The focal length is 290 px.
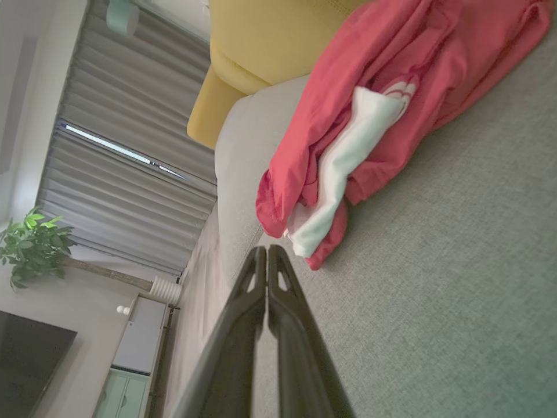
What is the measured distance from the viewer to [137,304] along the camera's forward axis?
2.779 meters

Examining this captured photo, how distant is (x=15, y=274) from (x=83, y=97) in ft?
6.689

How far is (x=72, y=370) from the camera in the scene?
2.195 meters

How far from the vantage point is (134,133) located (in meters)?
3.395

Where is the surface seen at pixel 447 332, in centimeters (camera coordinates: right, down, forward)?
(8.1, 5.9, 13.5)

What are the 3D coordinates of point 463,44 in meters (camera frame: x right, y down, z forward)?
(0.106, -0.094, 0.172)

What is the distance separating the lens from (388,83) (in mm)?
192

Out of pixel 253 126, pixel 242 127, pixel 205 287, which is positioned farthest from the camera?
pixel 205 287

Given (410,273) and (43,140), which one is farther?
(43,140)

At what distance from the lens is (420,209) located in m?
0.180

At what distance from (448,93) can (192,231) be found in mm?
3955

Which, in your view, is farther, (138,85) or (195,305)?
(138,85)

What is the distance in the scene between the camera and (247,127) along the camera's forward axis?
1132 mm

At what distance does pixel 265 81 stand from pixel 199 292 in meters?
1.842

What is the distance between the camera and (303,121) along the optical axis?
0.227m

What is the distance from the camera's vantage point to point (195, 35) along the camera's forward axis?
3.224 meters

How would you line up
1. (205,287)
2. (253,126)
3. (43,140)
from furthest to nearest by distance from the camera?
(43,140) → (205,287) → (253,126)

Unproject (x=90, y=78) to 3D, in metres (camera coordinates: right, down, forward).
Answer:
(-2.083, -1.455, 3.134)

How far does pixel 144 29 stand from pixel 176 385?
11.498 feet

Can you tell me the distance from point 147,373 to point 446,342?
265.9 centimetres

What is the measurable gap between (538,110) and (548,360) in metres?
0.117

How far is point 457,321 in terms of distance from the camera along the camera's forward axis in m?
0.134
